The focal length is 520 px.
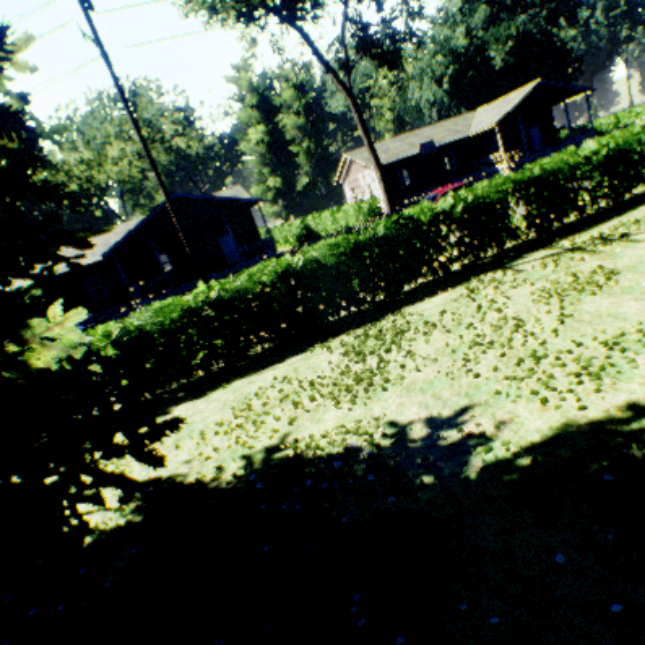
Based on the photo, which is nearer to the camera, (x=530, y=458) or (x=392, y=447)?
(x=530, y=458)

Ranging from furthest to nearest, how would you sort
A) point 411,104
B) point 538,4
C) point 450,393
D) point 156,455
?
point 411,104 > point 538,4 > point 450,393 > point 156,455

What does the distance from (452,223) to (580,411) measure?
957cm

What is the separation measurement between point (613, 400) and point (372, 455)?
2820 mm

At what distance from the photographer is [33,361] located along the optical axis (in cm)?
760

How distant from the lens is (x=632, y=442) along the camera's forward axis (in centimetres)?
449

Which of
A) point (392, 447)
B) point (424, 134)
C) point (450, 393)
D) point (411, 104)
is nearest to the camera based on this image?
point (392, 447)

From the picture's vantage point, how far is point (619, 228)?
12773 millimetres

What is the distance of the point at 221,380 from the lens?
12.5 meters

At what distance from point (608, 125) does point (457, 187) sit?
35107 mm

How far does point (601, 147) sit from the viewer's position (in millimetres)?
15082

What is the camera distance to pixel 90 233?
5.94 meters

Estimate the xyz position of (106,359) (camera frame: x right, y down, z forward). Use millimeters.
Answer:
(-4857, 887, 12423)

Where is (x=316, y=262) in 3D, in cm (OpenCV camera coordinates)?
(-12, -150, 1345)

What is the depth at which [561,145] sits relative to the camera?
4661cm

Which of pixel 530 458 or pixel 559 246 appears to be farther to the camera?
pixel 559 246

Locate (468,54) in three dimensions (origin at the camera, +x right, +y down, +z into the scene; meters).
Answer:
(17.35, -31.33, 61.61)

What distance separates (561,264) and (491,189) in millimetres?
3741

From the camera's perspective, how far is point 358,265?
13.6 m

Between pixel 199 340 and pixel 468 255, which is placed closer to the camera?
pixel 199 340

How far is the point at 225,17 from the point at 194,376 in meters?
22.9

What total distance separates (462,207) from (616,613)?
40.6ft

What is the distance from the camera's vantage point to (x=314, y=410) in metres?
8.35
